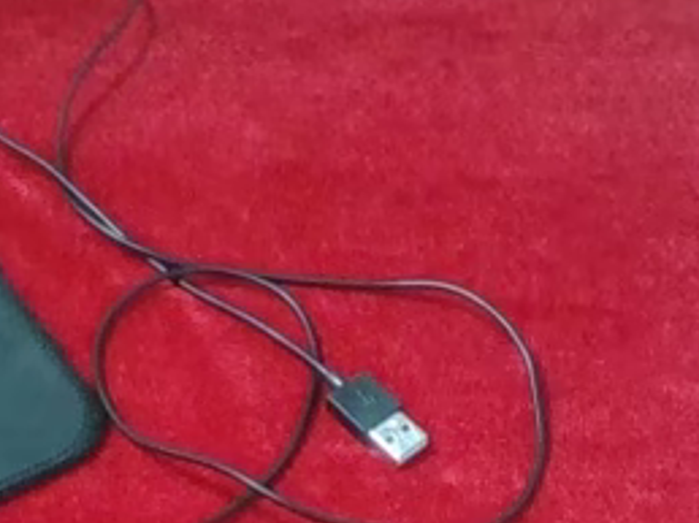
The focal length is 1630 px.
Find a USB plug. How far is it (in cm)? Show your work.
Pixel: (367, 407)
Opposite edges: (341, 382), (416, 457)
Span in the image = √((416 - 341)² + (457 - 382)²) = 106 px
Physical span ≈ 3.2 cm
Distance from the camera = focal length · physical span / span in the image = 1630 · 3.2 / 106 = 49.2 cm
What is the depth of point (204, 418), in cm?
47.0
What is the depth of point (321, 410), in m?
0.469
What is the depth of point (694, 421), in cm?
45.9
